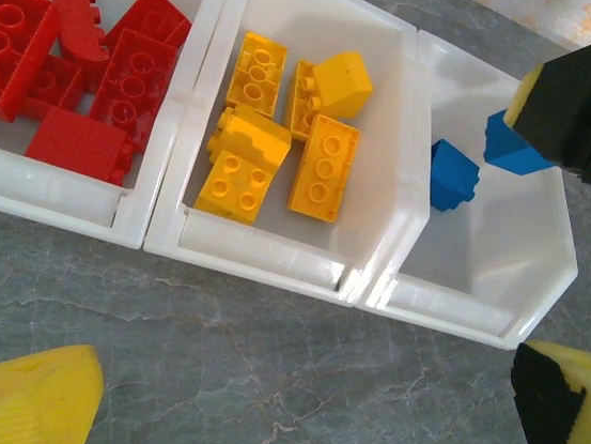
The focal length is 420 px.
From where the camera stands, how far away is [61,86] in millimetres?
228

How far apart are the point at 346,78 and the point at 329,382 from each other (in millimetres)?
188

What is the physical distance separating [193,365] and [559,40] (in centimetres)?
58.2

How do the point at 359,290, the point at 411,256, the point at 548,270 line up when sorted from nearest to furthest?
the point at 359,290
the point at 548,270
the point at 411,256

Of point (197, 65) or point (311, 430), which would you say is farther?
point (311, 430)

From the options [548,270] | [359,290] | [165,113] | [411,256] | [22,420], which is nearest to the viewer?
[22,420]

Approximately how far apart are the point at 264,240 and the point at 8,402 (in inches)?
5.98

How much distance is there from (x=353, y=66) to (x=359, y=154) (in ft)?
0.19

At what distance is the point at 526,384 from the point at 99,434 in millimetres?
190

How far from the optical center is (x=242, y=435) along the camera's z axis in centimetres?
22.2

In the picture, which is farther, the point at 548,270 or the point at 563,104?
the point at 548,270

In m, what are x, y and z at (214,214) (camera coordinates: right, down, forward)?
(-0.043, -0.004, 0.223)

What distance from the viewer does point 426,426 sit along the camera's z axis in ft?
0.87

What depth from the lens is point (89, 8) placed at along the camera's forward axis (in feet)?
0.78

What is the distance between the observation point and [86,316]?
21.4 cm

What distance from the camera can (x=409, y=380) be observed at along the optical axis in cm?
27.1

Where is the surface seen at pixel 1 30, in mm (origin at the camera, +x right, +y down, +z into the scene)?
(-144, -93, 202)

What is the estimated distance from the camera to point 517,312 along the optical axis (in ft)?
0.87

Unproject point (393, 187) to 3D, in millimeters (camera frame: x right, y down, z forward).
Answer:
(52, -18, 221)

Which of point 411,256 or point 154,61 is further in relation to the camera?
point 411,256

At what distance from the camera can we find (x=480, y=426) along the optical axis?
27.9 cm

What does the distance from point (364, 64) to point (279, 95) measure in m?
0.06

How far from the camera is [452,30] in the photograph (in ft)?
1.43
